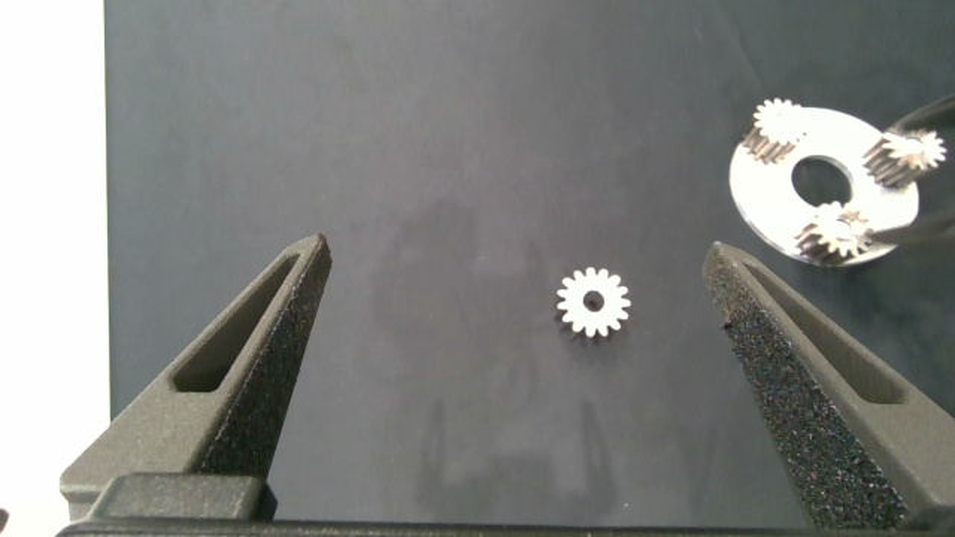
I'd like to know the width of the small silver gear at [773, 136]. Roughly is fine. About 4 cm across.
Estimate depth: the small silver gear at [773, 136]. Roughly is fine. Around 39 cm.
